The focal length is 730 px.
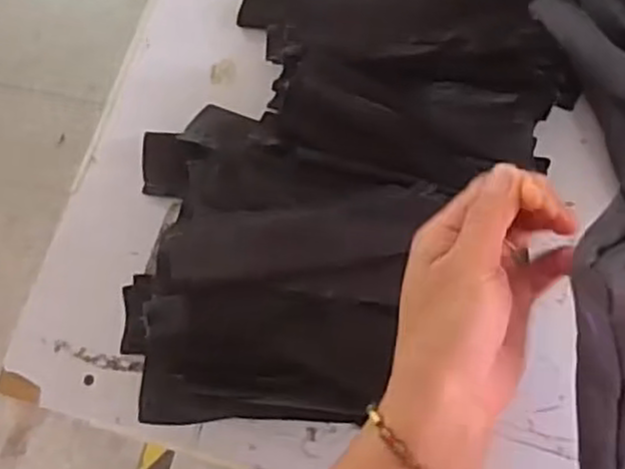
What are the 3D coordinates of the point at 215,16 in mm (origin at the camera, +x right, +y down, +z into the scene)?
(-85, -191, 628)

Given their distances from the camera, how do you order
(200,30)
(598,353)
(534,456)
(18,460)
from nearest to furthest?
(598,353)
(534,456)
(200,30)
(18,460)

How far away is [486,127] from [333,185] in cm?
13.3

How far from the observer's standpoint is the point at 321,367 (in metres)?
0.489

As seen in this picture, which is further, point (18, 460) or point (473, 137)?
point (18, 460)

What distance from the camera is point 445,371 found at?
1.135 ft

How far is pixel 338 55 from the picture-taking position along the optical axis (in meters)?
0.532

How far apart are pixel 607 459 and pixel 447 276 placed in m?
0.126

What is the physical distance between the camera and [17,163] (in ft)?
5.085

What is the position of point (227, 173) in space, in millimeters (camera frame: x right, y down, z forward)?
(-61, -44, 526)

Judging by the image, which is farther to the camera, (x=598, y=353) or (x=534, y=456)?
(x=534, y=456)

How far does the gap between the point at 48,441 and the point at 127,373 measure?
86.7 centimetres

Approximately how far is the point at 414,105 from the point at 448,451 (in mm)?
266

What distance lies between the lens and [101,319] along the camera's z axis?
0.565 metres

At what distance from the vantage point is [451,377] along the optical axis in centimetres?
34.7

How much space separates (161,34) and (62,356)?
0.276 meters

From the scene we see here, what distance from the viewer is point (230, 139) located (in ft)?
1.849

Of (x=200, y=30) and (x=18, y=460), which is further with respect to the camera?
(x=18, y=460)

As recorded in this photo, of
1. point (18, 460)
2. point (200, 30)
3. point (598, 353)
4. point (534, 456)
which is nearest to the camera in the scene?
point (598, 353)

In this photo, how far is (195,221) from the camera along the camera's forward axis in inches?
19.36

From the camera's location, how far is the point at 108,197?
0.592m

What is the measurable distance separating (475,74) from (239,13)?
0.747 ft

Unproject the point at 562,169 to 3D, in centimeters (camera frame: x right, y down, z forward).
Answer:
(18.9, -4.9, 54.9)
